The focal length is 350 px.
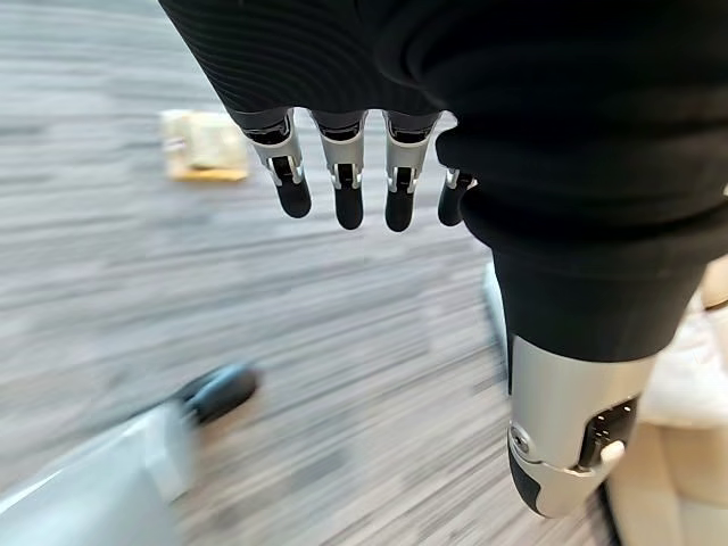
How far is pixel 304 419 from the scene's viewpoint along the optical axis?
23.56 inches

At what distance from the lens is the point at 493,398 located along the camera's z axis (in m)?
0.829

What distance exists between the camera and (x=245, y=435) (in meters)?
0.552

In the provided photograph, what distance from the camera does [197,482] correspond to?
1.676 ft

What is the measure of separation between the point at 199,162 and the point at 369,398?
19.59 inches

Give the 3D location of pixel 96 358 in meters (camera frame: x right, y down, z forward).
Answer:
(-0.363, 0.086, 0.472)

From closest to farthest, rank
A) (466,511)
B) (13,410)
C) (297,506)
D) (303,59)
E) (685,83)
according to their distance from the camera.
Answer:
1. (685,83)
2. (303,59)
3. (13,410)
4. (297,506)
5. (466,511)

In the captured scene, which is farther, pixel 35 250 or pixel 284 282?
pixel 284 282

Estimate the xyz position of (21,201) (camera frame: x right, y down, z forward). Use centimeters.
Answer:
(-45.3, -11.9, 45.9)

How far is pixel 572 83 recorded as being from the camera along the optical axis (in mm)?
41

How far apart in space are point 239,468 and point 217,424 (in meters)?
0.074

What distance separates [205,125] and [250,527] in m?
0.633

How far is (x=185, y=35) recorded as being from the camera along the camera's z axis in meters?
0.072

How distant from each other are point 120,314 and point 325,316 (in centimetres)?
30.4

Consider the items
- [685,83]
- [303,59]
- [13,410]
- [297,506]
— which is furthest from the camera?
[297,506]

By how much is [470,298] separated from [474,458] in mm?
353

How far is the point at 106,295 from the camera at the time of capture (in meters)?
0.489

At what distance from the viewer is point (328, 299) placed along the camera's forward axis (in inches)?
25.65

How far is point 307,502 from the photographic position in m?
0.582

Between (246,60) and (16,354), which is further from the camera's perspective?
(16,354)

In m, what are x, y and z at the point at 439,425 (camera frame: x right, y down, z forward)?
(0.142, 0.275, 0.739)

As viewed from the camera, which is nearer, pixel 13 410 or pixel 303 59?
pixel 303 59

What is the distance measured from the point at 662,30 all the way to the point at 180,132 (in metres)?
0.662
